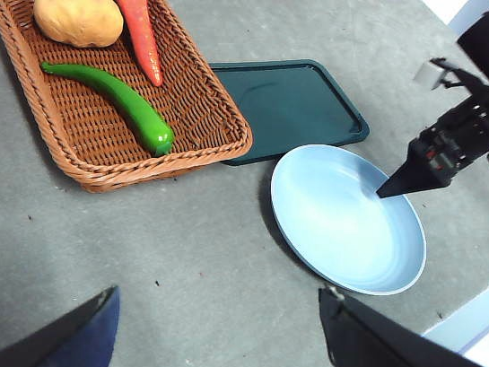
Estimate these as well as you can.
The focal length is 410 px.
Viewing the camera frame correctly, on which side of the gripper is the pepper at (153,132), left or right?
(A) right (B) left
B
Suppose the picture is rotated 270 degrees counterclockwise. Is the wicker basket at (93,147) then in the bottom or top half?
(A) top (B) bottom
A
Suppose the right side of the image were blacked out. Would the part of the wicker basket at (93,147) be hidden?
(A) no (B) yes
A
